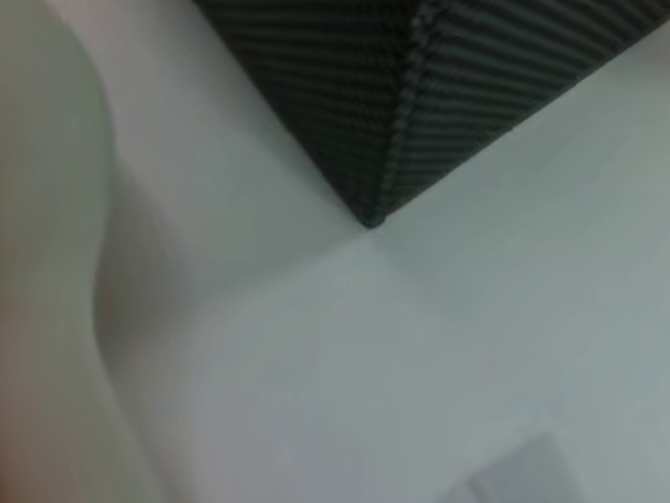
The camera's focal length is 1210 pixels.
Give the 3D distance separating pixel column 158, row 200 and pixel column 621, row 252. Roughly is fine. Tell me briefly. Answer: Estimated: 8cm.
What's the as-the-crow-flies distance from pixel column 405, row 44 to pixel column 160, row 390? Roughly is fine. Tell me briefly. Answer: About 9cm apart.
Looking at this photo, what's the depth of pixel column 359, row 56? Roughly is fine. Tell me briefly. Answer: Maybe 15cm.
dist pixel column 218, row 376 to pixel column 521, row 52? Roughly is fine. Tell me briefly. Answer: approx 8cm
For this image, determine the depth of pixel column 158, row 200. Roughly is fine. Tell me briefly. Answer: Maybe 21cm.
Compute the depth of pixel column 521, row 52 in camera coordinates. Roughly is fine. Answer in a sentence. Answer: The camera is 17cm from pixel column 521, row 52.
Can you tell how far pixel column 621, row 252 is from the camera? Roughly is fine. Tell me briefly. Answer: Roughly 21cm from the viewpoint.
